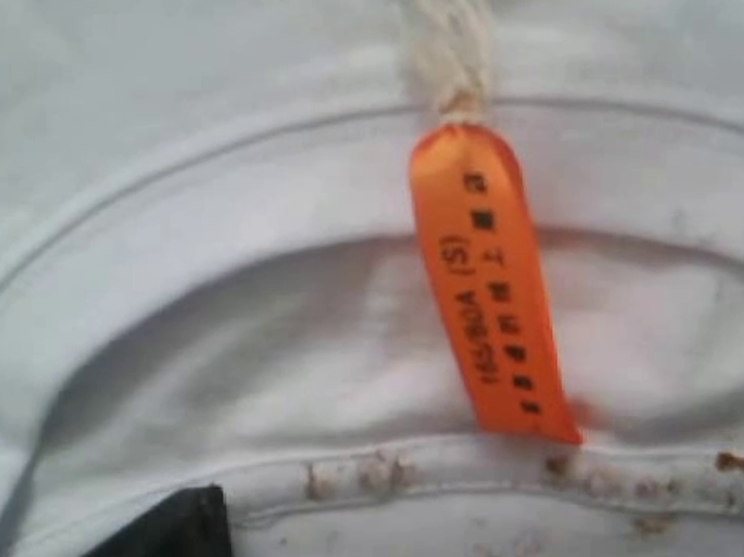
Q1. Which half of the photo, left or right, would you crop off to get rid of the orange neck tag at 489,288?
A1. Right

Q2. After the wrist spins the camera 360 degrees about its viewing axis, where does the ribbed collar at 505,532 appear, left or right?
A2. Right

